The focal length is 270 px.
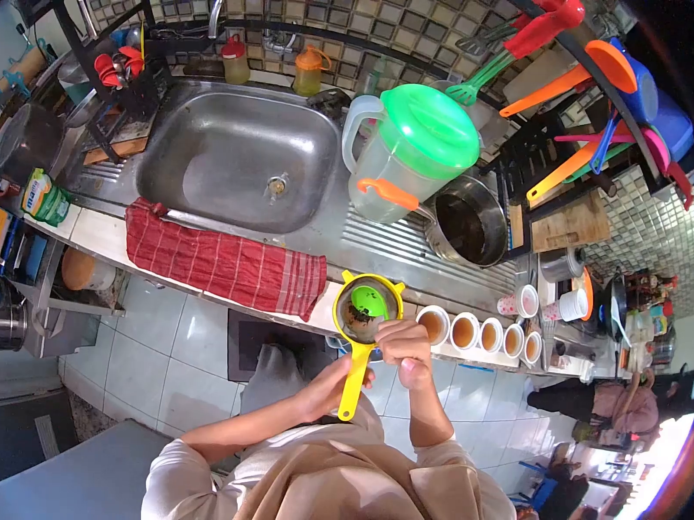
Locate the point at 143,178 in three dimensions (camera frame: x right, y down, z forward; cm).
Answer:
(-47.8, -20.5, 48.1)

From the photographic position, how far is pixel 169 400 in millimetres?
1018

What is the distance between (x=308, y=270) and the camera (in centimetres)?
47.7

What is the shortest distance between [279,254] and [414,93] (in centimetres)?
35.2

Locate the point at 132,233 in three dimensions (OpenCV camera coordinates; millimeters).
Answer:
(-418, -56, 399)

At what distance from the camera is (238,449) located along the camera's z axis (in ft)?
0.893

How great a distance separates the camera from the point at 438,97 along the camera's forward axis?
32.1 centimetres

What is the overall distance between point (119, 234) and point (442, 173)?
0.603 m

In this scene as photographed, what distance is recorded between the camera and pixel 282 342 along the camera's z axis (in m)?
1.164

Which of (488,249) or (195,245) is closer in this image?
(195,245)

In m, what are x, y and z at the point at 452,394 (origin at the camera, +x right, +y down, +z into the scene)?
(0.682, 0.820, 1.426)

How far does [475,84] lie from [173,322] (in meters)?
1.517

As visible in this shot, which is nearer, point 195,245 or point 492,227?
point 195,245

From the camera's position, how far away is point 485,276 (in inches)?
23.90

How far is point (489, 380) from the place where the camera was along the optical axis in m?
1.468

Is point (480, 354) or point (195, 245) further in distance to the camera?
point (480, 354)

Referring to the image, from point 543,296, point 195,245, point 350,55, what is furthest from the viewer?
point 543,296

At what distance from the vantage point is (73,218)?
0.370 metres

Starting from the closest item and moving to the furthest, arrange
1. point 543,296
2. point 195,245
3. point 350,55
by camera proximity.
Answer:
point 195,245
point 350,55
point 543,296

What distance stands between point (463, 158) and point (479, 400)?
1.722 metres

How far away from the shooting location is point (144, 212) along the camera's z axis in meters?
0.412

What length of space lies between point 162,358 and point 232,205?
1.044 metres

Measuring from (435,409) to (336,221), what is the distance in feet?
1.261
